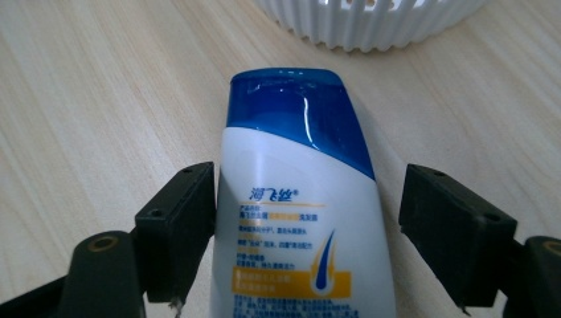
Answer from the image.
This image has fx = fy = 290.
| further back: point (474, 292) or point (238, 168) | Point (238, 168). |
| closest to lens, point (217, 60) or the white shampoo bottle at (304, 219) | The white shampoo bottle at (304, 219). |
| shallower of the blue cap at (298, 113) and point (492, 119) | The blue cap at (298, 113). |
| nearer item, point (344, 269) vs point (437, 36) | Point (344, 269). |
